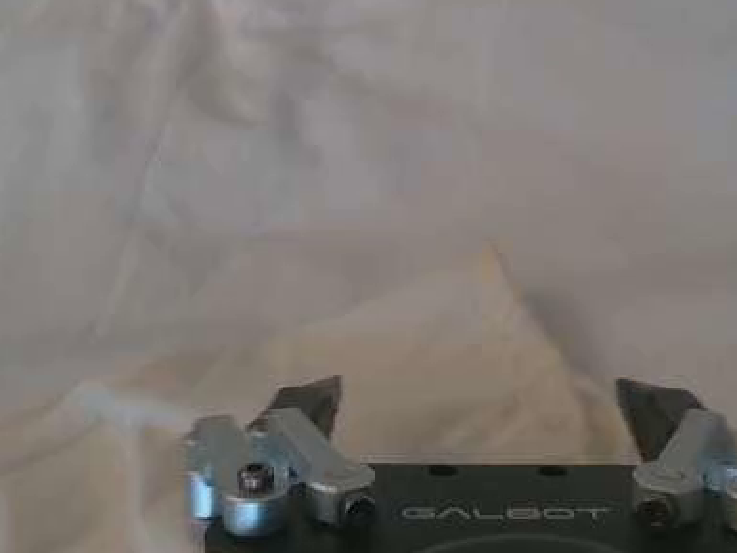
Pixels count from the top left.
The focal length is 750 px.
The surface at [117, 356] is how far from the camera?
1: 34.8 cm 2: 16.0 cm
1
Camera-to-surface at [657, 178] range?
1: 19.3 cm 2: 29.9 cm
2
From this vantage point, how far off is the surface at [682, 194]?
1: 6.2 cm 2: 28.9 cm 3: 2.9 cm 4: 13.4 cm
2
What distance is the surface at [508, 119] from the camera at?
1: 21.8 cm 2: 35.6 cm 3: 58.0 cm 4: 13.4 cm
2
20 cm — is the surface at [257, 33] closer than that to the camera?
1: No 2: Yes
1
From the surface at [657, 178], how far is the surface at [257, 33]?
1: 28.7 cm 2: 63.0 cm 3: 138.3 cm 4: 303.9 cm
1
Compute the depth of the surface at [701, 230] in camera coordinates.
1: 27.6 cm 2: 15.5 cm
1
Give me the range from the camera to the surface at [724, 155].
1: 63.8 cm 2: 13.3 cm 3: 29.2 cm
3
